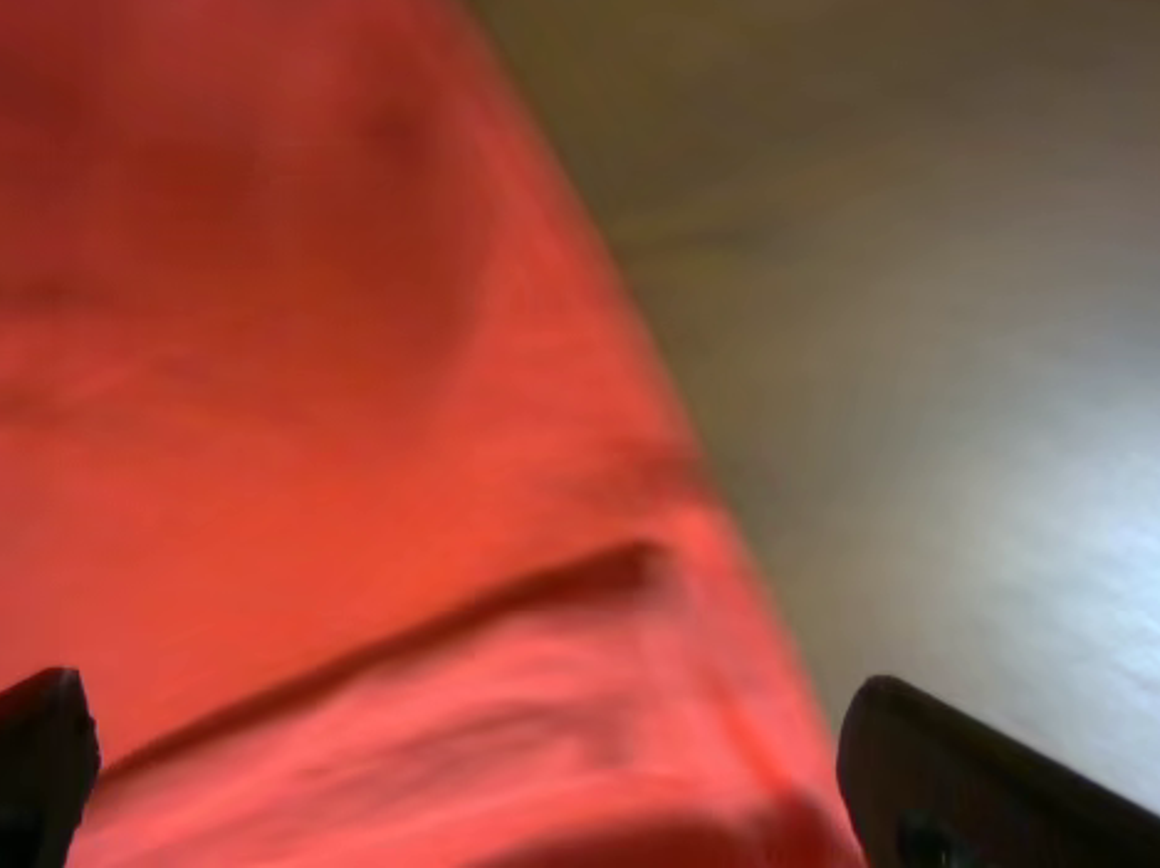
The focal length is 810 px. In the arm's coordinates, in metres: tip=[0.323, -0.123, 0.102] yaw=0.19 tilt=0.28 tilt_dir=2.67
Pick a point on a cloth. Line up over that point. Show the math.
Cloth: pixel (169, 377)
Where the gripper would land: (571, 450)
Error right in the picture ~ -0.113 m
Error up in the picture ~ 0.013 m
Picture right, in the arm's axes = (cos(yaw), sin(yaw)) = (cos(0.19), sin(0.19)) = (0.982, 0.189)
Picture up, in the arm's axes = (-sin(yaw), cos(yaw)) = (-0.189, 0.982)
Move = error right * picture right + error up * picture up = -0.113 * (0.982, 0.189) + 0.013 * (-0.189, 0.982) = (-0.113, -0.009) m
Target = tip + move = (0.323, -0.123) + (-0.113, -0.009) = (0.210, -0.132) m
Distance to move = sqrt((-0.113)**2 + (-0.009)**2) = 0.113 m
Already lined up (within 0.02 m)? 0.113 >= 0.02, so no
